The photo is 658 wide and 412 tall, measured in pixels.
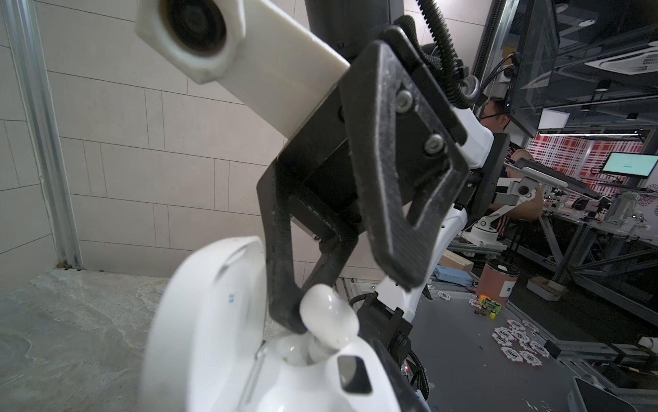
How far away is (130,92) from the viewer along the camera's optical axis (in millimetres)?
540

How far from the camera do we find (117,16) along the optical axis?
0.49 m

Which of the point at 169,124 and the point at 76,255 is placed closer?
the point at 169,124

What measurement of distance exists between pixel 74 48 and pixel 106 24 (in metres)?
0.09

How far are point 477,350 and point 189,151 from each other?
83.7 centimetres

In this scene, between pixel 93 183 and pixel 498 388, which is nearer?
pixel 498 388

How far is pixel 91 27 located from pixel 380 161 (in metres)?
0.76

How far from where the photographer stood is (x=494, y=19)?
0.58 m

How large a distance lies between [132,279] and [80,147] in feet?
1.08

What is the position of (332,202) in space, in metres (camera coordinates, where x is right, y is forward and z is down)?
(0.009, 0.142, -0.010)

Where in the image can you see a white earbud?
(327,318)

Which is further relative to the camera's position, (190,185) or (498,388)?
(190,185)

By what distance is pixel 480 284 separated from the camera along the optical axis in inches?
28.67

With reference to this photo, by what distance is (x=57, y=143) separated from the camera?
1.811ft

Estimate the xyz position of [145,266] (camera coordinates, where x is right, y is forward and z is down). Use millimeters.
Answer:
(-508, 678, 128)

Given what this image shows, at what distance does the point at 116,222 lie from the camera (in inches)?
24.89

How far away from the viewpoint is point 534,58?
50.0 centimetres

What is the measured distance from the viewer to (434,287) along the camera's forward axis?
755 millimetres
